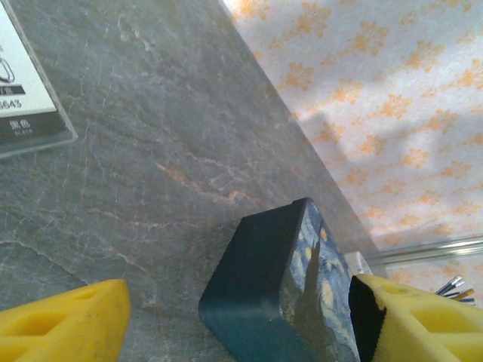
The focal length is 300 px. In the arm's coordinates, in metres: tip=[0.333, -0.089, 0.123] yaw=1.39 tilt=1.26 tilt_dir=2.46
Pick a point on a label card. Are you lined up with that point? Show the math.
Label card: pixel (23, 84)
Going straight down, the gripper lands at: (59, 315)
Error right in the image ≈ -0.060 m
Error up in the image ≈ 0.109 m
Image right, in the arm's axes = (cos(yaw), sin(yaw)) = (cos(1.39), sin(1.39)) = (0.180, 0.984)
Image up, in the arm's axes = (-sin(yaw), cos(yaw)) = (-0.984, 0.180)
Move = error right × image right + error up × image up = -0.060 × (0.180, 0.984) + 0.109 × (-0.984, 0.180) = (-0.118, -0.039) m
New position = tip + move = (0.333, -0.089) + (-0.118, -0.039) = (0.215, -0.128) m
Distance to move = √((-0.118)² + (-0.039)²) = 0.124 m
Lined up (within 0.02 m)? 0.124 ≥ 0.02, so no
